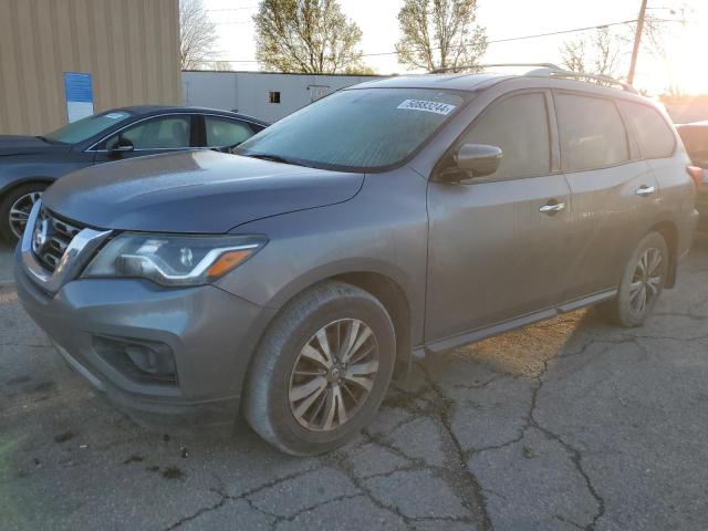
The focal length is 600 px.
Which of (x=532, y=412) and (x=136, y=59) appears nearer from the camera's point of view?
(x=532, y=412)

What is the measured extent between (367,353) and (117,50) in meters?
10.4

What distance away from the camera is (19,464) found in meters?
2.54

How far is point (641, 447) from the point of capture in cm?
293

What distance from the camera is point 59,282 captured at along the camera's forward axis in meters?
2.38

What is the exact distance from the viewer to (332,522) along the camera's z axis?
2.30 m

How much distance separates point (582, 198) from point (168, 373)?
2567mm

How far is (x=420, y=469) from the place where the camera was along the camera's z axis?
2668 mm

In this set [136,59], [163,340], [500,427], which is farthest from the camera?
[136,59]

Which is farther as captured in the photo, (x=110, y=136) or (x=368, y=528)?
(x=110, y=136)

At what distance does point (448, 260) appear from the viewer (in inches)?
115

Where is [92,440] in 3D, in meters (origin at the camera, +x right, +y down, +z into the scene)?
(-1.19, 0.80, 2.74)

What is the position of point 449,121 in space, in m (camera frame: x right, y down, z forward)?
(0.49, -0.73, 3.06)

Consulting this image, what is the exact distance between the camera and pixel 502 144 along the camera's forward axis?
329cm

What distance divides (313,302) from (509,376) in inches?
67.2

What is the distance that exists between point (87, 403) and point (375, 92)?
2.36m

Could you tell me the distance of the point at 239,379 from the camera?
7.75 ft

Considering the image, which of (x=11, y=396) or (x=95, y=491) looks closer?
(x=95, y=491)

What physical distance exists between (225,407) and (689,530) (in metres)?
1.88

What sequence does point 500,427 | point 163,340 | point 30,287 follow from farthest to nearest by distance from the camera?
point 500,427 > point 30,287 > point 163,340

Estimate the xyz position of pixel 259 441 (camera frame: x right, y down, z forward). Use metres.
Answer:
(-0.44, 0.82, 2.81)

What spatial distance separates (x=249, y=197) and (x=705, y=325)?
13.2 ft

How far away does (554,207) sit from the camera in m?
3.39
